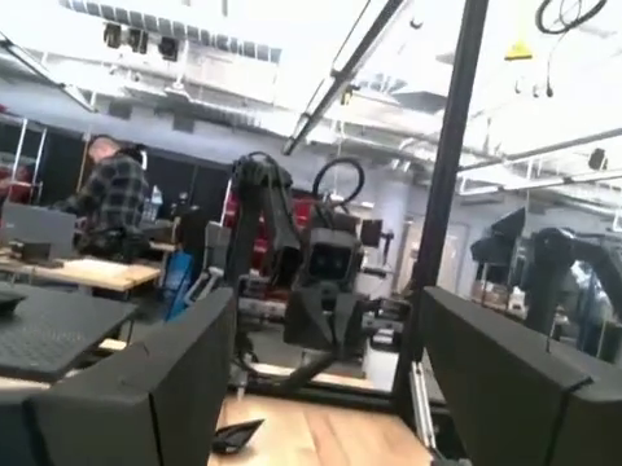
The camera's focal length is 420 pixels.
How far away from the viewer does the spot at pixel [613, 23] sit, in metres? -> 3.25 m, roughly.
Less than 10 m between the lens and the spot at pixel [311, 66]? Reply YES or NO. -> YES
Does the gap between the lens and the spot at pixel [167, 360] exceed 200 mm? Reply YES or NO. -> NO
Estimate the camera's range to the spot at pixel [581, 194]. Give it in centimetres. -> About 456 cm.
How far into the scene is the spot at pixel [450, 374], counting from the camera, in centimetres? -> 9 cm, roughly.
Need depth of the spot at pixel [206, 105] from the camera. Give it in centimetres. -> Roughly 461 cm from the viewpoint.
